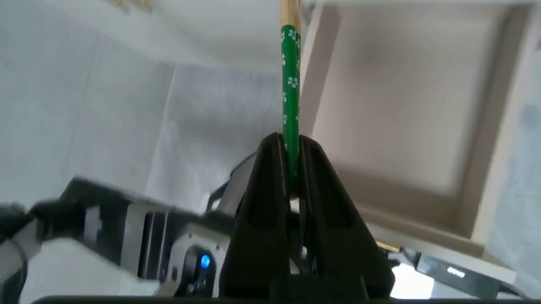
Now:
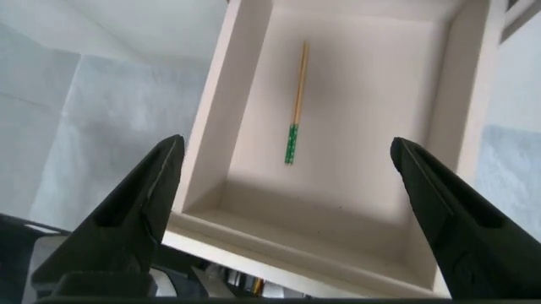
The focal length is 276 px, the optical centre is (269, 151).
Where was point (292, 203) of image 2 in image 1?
[359, 180]
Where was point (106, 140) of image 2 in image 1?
[198, 132]
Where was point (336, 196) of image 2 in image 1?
[397, 174]
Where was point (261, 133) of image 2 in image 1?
[333, 124]
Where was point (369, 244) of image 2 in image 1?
[426, 212]
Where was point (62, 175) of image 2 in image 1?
[166, 160]
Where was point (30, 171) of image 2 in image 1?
[144, 158]
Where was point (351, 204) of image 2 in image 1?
[409, 180]
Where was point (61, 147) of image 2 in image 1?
[164, 138]
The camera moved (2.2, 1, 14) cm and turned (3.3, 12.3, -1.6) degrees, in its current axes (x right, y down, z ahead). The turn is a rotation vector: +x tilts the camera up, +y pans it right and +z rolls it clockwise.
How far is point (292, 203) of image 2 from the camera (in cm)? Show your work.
Same point in image 1: (359, 180)
Lens distortion: small
Corrected for the turn = (359, 180) rotated by (-3.3, -12.3, 1.6) degrees = (296, 196)
Parallax in y = 196 − 203 = -7 px, too small to triangulate
Depth by eye ≈ 46.3 cm
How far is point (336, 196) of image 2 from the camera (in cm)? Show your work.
Same point in image 1: (397, 174)
Lens distortion: small
Corrected for the turn = (397, 174) rotated by (-3.3, -12.3, 1.6) degrees = (330, 191)
Parallax in x = 330 − 336 = -6 px, too small to triangulate
Depth by eye ≈ 44.9 cm
